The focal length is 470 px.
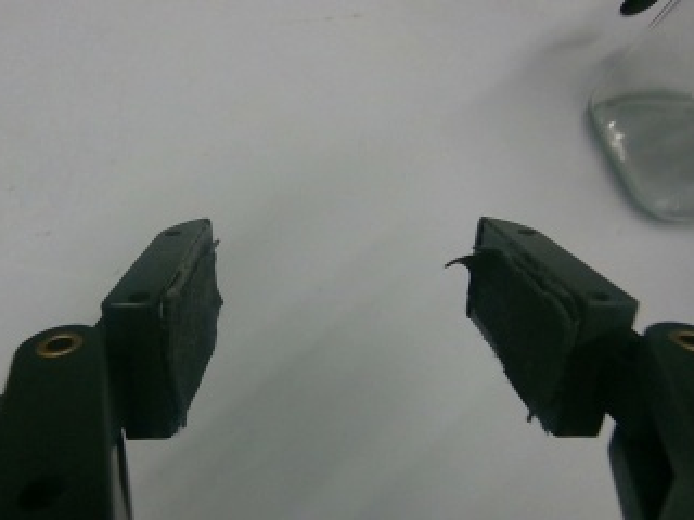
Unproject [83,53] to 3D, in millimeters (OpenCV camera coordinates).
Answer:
(-117, -92, 198)

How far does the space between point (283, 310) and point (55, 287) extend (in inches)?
3.12

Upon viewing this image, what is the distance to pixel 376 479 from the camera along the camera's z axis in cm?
14.9

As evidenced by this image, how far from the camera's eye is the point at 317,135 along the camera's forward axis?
0.201 meters

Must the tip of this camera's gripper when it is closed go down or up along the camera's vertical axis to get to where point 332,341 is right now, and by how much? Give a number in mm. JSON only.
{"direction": "down", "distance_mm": 21}

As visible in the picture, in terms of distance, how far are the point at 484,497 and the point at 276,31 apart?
212mm

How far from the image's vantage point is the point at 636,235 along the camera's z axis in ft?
0.681

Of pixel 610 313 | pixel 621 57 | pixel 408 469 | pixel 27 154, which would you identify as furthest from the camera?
pixel 621 57

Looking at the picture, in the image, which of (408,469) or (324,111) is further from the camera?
(324,111)

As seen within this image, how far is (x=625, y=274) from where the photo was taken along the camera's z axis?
0.651 feet

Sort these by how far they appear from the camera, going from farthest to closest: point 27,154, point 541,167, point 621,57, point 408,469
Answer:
1. point 621,57
2. point 541,167
3. point 27,154
4. point 408,469

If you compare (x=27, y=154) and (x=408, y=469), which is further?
(x=27, y=154)

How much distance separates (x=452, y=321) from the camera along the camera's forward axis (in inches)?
6.93

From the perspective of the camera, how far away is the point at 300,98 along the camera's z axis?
20.8cm

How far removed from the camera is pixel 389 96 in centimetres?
21.7

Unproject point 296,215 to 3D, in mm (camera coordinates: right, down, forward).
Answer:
(-20, -17, 183)

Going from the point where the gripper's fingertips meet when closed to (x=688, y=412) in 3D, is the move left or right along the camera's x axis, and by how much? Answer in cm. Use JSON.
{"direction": "right", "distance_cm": 4.1}

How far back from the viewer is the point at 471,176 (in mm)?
206

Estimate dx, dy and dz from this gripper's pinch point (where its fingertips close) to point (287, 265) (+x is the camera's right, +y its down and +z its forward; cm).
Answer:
(-2.3, -0.6, 6.0)

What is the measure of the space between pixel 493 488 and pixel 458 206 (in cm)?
10.5

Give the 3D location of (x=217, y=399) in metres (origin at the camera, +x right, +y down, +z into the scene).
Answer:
(-0.042, 0.045, 0.150)

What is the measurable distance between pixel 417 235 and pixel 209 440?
0.351ft

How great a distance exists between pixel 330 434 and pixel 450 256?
0.268ft

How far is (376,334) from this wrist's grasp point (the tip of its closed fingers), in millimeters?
59

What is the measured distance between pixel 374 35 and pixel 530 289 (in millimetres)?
185

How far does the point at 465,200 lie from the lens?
20.0 centimetres

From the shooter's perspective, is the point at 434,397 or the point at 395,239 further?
the point at 395,239
